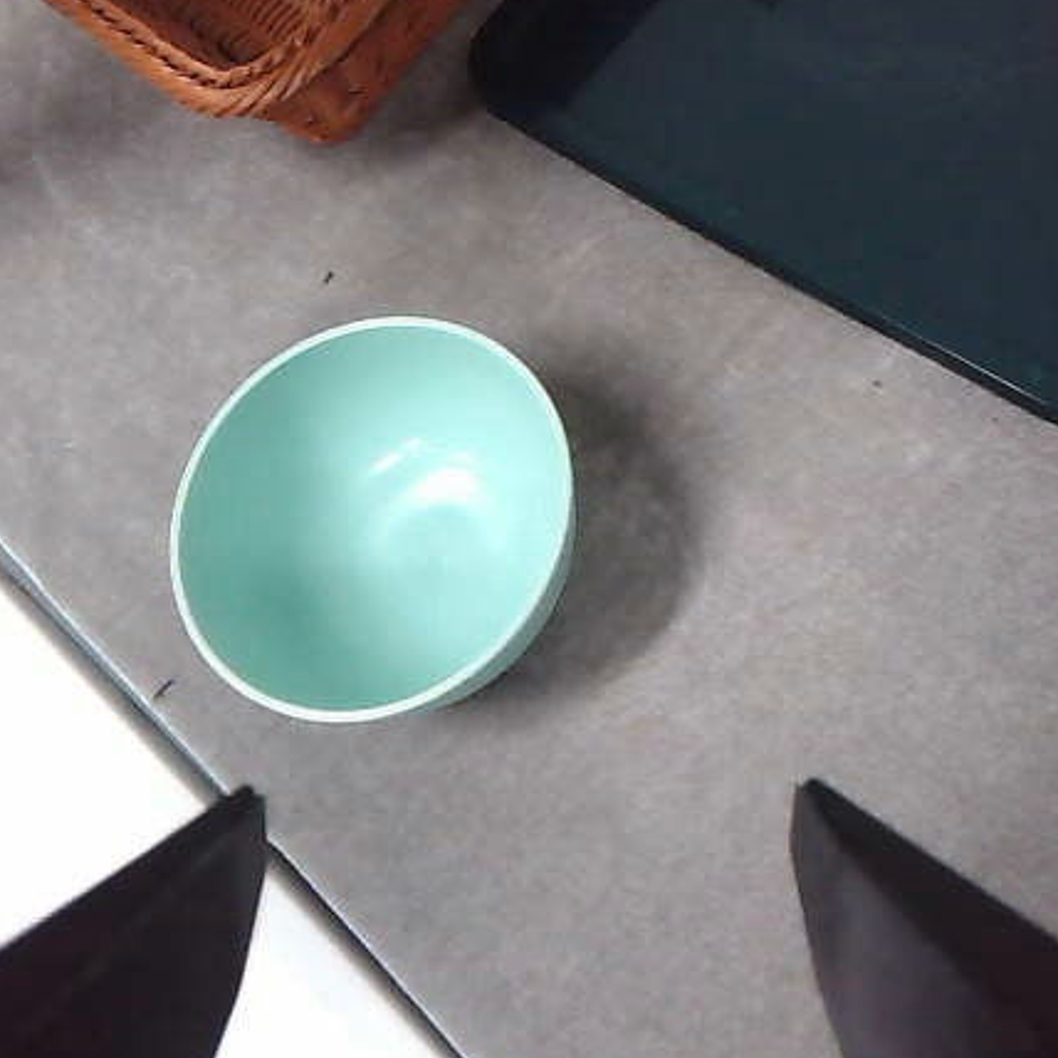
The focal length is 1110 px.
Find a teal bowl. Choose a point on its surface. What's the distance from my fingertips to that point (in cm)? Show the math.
Where the fingertips would meet: pixel (535, 820), depth: about 12.3 cm
Teal bowl: pixel (372, 520), depth: about 36.4 cm
Forward = object depth - fingertip depth = 36.4 - 12.3 = 24.1 cm
Right of the fingertips: about -5.1 cm
Down from the fingertips: about -4.0 cm
Straight-line distance = sqrt(forward^2 + right^2 + down^2) = sqrt(24.1^2 + (-5.1)^2 + (-4.0)^2) = 25.0 cm
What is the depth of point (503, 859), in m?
0.323
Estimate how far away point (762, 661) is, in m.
0.320
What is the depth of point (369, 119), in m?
0.424
